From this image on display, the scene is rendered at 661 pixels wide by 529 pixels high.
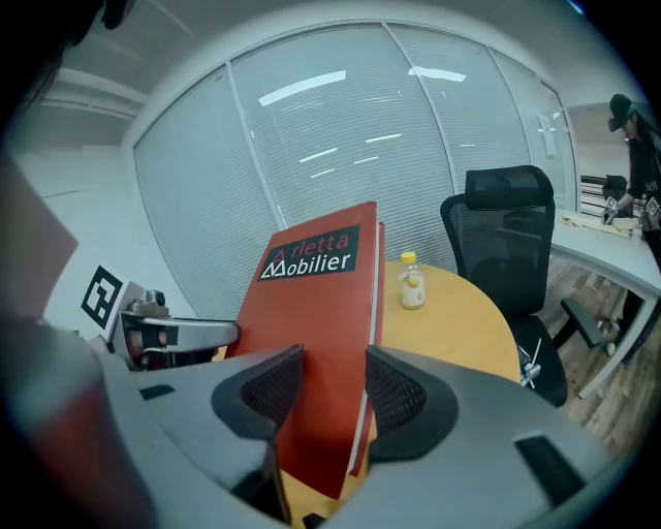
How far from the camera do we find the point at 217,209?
2.694 feet

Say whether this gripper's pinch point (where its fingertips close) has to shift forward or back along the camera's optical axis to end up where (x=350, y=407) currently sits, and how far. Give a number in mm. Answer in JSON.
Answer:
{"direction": "back", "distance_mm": 20}

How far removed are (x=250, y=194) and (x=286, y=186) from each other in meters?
0.225

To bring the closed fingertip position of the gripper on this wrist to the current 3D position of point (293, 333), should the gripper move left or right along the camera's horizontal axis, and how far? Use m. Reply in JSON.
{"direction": "left", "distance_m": 0.027}

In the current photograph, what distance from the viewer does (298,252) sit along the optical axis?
6.22 inches

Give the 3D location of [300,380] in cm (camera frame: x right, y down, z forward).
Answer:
(-2.5, 8.4, 9.8)

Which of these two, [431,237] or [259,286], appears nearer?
[259,286]

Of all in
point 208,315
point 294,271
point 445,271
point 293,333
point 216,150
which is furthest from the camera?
point 208,315

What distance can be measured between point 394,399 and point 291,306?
104 mm

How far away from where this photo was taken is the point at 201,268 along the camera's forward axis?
0.946 m

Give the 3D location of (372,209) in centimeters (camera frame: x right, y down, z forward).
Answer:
(3.9, -5.8, 15.1)

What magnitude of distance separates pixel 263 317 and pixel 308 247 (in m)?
0.083

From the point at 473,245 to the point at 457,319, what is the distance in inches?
16.07

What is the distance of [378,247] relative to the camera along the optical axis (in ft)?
0.442

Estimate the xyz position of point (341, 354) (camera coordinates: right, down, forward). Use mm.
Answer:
(5, 64, 104)

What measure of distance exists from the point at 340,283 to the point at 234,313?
4.192 ft

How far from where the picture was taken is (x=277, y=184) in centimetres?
80.3

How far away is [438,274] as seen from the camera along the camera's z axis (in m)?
0.553

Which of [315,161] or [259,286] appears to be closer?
[259,286]

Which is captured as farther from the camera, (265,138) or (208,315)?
(208,315)

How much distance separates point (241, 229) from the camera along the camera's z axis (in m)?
0.876

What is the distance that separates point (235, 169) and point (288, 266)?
3.223 feet

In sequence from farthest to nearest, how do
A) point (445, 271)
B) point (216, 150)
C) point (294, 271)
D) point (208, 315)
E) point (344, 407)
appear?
1. point (208, 315)
2. point (216, 150)
3. point (445, 271)
4. point (294, 271)
5. point (344, 407)

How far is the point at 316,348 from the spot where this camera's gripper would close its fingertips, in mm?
13

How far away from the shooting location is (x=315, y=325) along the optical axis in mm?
119

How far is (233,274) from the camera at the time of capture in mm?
972

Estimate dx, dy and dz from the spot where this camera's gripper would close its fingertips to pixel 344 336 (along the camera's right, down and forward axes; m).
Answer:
(0.015, -0.002, 0.002)
